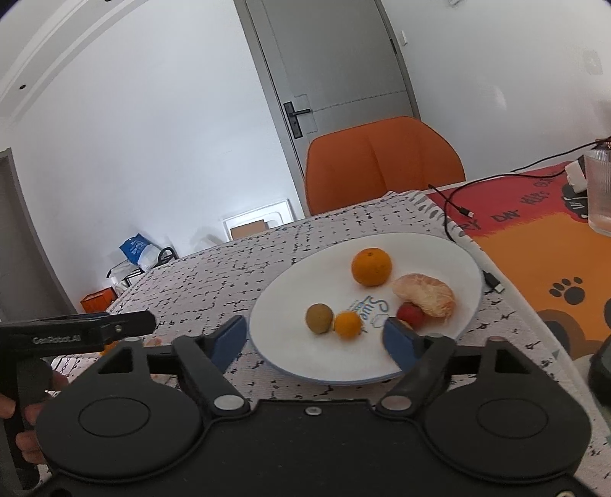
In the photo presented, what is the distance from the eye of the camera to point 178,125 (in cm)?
160.0

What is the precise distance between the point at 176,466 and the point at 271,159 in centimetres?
179.5

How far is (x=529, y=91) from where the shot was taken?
563 millimetres

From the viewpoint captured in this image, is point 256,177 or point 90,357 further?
point 256,177

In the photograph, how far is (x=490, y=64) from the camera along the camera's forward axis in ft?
2.241

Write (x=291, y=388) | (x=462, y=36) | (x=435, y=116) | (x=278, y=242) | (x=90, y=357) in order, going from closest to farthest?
(x=291, y=388), (x=90, y=357), (x=278, y=242), (x=462, y=36), (x=435, y=116)

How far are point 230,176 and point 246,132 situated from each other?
0.300m

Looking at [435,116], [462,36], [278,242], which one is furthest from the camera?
[435,116]

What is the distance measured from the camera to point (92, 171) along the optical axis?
5.514 ft

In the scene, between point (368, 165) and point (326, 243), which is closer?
point (326, 243)

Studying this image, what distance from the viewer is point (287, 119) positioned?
1.599 metres

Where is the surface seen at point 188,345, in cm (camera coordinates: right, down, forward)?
(-4.1, 3.0, 8.2)

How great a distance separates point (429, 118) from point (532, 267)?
1.503 m

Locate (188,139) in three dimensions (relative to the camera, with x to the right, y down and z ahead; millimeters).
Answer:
(-826, -747, 1643)

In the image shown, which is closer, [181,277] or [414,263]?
[414,263]

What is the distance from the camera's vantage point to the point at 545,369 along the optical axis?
13.2 centimetres

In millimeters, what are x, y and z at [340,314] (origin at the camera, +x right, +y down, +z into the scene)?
(23, 52, 238)

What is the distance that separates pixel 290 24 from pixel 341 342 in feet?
6.101

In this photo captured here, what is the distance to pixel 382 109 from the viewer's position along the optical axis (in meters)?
1.565

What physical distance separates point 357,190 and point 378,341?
2.074 ft

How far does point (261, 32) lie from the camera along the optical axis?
135.9cm

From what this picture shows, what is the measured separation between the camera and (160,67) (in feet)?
4.645

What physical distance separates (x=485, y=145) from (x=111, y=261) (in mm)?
2694
